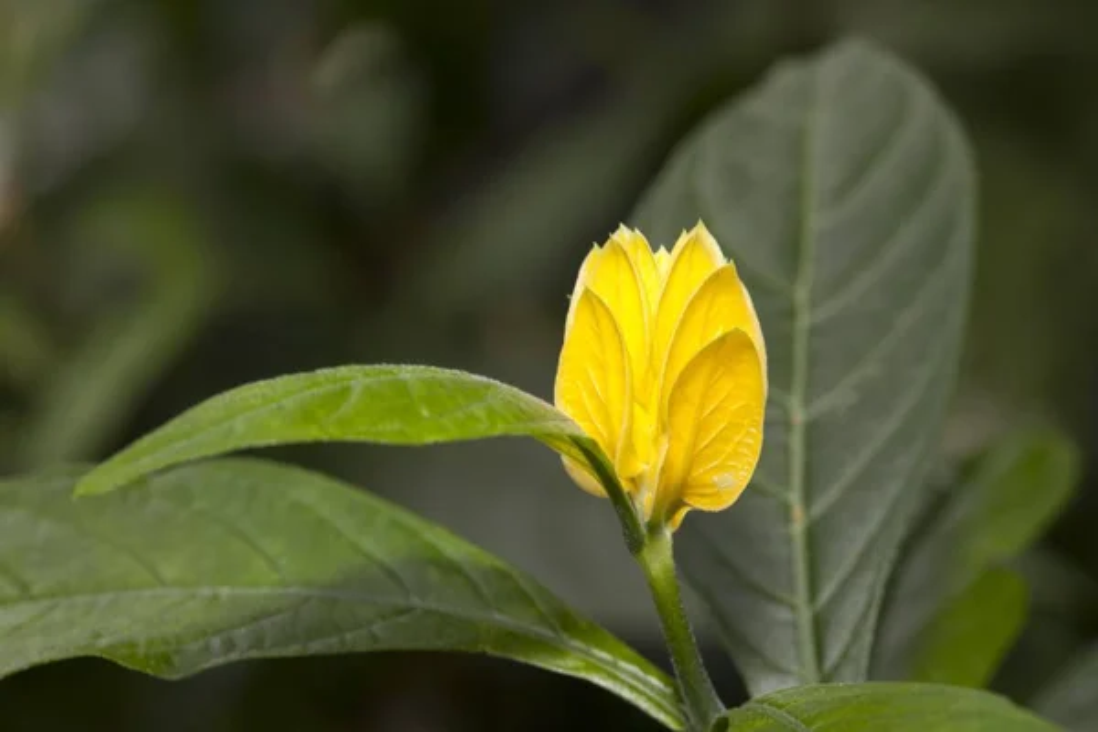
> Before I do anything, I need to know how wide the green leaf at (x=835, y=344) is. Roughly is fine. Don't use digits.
Six centimetres.
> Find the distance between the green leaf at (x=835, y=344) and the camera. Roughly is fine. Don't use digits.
Thirty-five centimetres.
